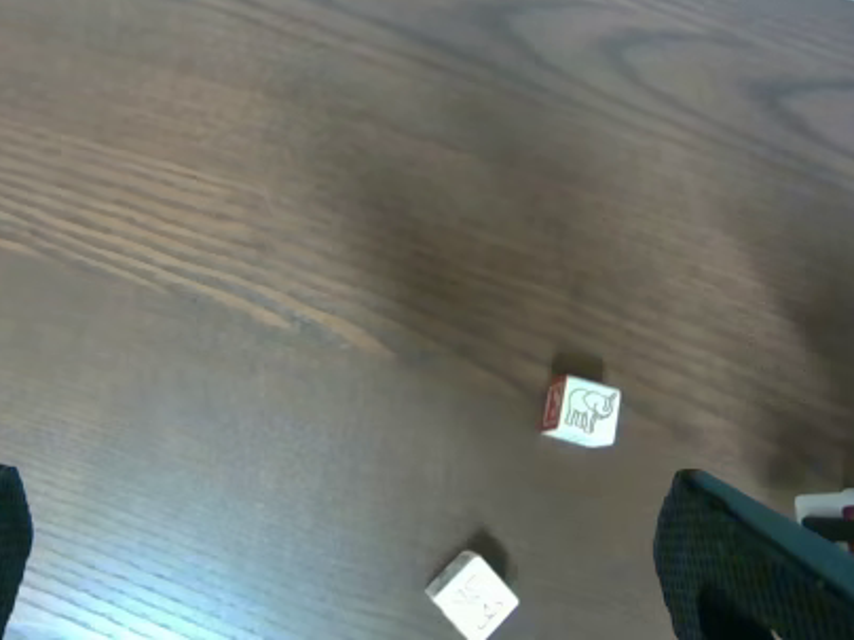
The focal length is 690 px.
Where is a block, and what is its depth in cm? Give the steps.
Position in the image: (582, 404)
Endpoints: (545, 403), (615, 420)
Size in pixels = sqrt((615 - 545)**2 + (420 - 403)**2) = 72 px
Real size ~ 3.6 cm
Distance from the camera = focal length * real size / size in pixels = 690 * 3.6 / 72 = 34.5 cm
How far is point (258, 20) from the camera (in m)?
0.464
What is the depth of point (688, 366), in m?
0.404
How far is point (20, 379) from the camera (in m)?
0.381
